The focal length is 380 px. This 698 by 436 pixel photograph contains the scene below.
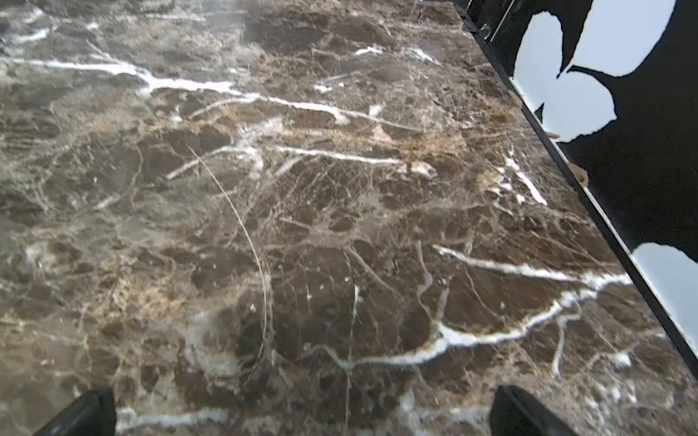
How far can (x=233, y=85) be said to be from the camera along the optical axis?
0.248 m

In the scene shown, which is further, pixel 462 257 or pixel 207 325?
pixel 462 257

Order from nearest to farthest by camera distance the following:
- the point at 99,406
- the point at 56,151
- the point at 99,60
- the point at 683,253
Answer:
1. the point at 99,406
2. the point at 56,151
3. the point at 99,60
4. the point at 683,253

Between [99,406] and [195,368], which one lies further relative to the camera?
[195,368]

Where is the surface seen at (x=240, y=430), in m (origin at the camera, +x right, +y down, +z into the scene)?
(-0.043, 0.076, 0.147)

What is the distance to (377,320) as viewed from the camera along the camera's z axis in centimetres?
18.7

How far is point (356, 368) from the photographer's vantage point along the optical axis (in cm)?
17.3

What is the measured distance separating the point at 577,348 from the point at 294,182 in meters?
0.165

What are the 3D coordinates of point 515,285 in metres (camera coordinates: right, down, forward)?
(0.087, 0.033, 0.222)

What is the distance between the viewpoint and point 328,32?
0.315 metres

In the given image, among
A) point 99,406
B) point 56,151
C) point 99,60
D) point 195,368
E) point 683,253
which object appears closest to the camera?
point 99,406

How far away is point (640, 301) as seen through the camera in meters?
0.244

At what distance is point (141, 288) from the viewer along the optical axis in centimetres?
16.2

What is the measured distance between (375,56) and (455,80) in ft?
0.229

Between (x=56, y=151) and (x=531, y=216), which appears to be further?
(x=531, y=216)

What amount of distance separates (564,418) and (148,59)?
0.301 metres

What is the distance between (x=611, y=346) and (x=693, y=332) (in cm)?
8.0

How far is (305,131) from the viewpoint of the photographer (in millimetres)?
243

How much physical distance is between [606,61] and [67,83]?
396mm

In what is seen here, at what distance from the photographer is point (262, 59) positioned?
27.2 centimetres

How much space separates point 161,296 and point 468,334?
146 millimetres

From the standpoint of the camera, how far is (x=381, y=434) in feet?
0.533

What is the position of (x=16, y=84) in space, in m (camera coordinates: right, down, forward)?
(-0.202, -0.076, 0.199)
